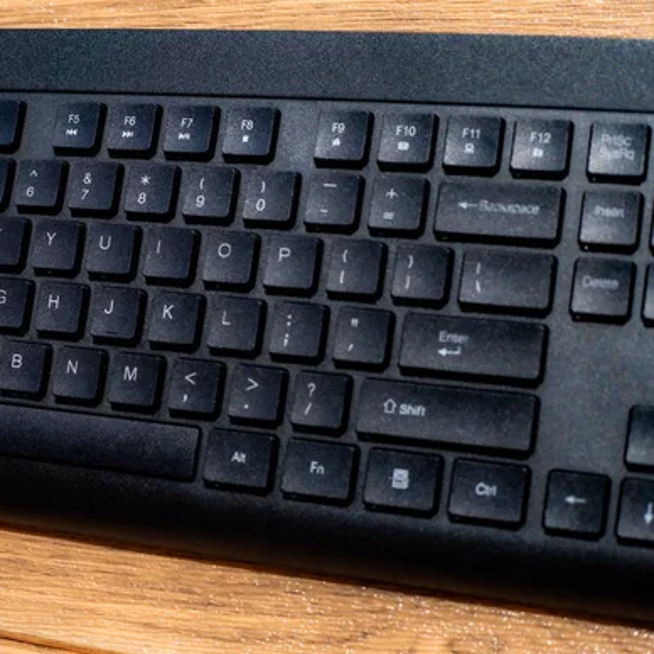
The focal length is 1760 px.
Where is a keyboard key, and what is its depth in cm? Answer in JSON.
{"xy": [53, 437], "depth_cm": 53.4}
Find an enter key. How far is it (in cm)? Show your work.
Location: (472, 348)
Endpoints: (402, 343), (543, 354)
Span in pixels = √((543 − 402)² + (354 − 343)²) = 141 px
Real span ≈ 4.0 cm
Depth = focal length × real span / span in pixels = 1760 × 4.0 / 141 = 49.9 cm
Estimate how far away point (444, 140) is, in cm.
51.6
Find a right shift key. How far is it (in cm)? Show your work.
Location: (447, 417)
Endpoints: (359, 407), (535, 423)
Span in pixels = √((535 − 359)² + (423 − 407)²) = 177 px
Real span ≈ 5.0 cm
Depth = focal length × real span / span in pixels = 1760 × 5.0 / 177 = 49.7 cm
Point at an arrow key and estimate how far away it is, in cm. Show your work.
Location: (575, 504)
Endpoints: (570, 535), (582, 474)
Span in pixels = √((582 − 570)² + (535 − 474)²) = 62 px
Real span ≈ 1.7 cm
Depth = focal length × real span / span in pixels = 1760 × 1.7 / 62 = 48.3 cm
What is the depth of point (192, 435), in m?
0.522
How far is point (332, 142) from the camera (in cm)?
52.5
